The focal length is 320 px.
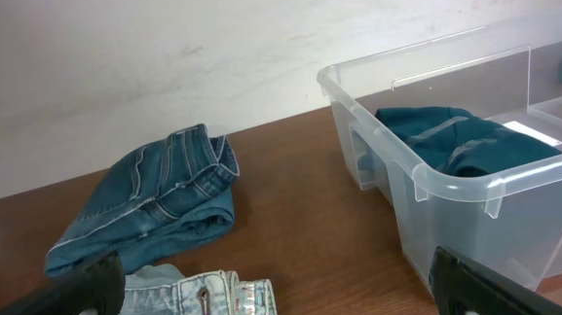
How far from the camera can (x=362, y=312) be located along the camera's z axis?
25.6 cm

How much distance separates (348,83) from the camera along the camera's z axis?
0.39 meters

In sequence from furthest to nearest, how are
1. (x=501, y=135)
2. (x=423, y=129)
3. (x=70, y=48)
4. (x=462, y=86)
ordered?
(x=70, y=48), (x=462, y=86), (x=423, y=129), (x=501, y=135)

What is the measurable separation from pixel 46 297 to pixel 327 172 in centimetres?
39.1

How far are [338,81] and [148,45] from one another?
0.35 meters

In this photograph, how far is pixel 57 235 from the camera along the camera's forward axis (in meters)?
0.46

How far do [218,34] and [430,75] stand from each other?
34.9 centimetres

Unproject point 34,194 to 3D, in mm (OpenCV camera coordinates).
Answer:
(-465, 71, 589)

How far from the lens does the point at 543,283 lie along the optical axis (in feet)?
0.80

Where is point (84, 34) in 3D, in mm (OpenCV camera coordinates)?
(-322, -202, 510)

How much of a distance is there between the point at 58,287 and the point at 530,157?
313mm

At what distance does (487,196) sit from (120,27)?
56.2cm

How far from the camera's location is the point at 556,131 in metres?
0.40

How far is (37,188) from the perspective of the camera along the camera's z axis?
0.61 meters

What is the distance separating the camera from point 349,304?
0.27 metres

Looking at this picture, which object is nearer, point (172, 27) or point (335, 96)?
point (335, 96)

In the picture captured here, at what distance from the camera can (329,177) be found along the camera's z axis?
1.403ft

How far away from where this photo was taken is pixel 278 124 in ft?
2.02

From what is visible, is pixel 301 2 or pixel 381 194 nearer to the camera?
pixel 381 194

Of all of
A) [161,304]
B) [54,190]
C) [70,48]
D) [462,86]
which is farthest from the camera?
[54,190]

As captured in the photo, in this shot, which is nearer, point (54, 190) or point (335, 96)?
point (335, 96)

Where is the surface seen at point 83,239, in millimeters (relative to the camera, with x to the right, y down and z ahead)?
(-221, 92, 350)

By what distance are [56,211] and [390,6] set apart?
68.1 cm
